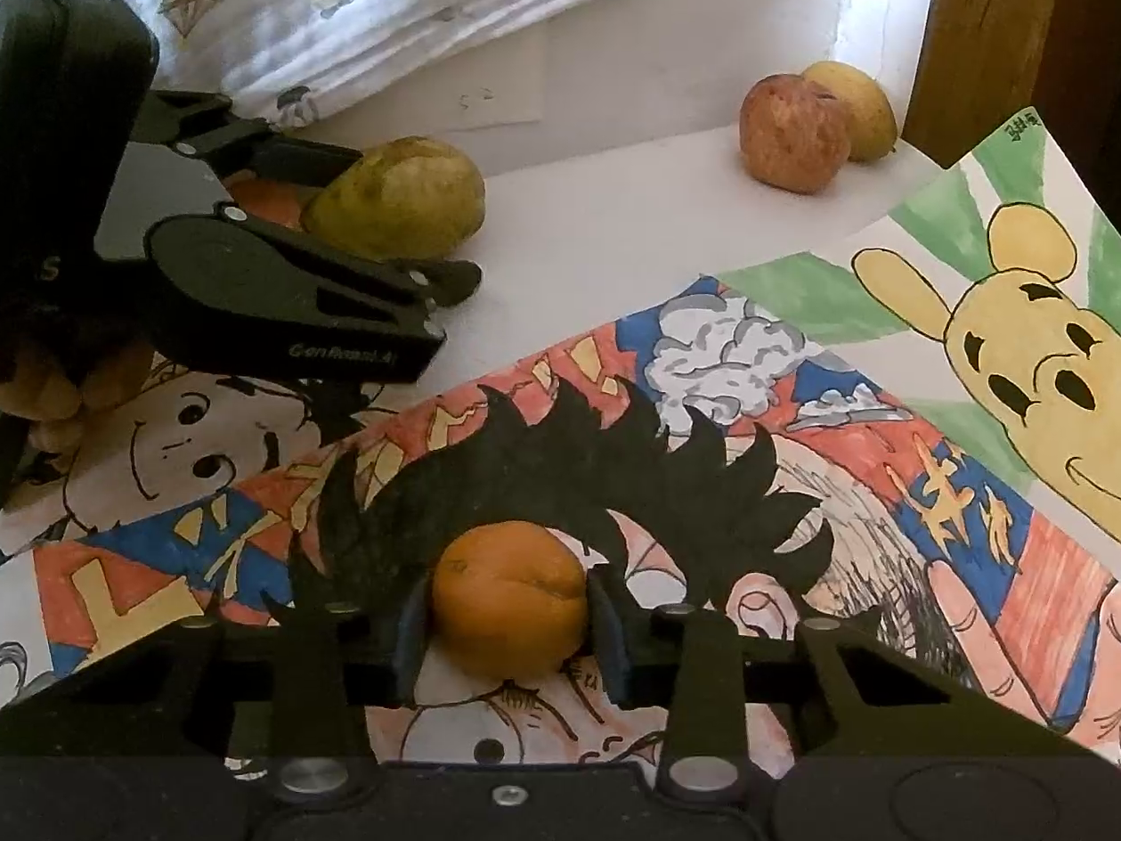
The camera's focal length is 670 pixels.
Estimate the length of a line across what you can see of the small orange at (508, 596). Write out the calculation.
Physical span: about 3.7 cm
Edge pixels: (504, 522), (513, 679)
Span in pixels = sqrt((513 - 504)^2 + (679 - 522)^2) = 157 px
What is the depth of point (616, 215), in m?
0.295
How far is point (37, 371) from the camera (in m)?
0.140
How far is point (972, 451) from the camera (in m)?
0.189
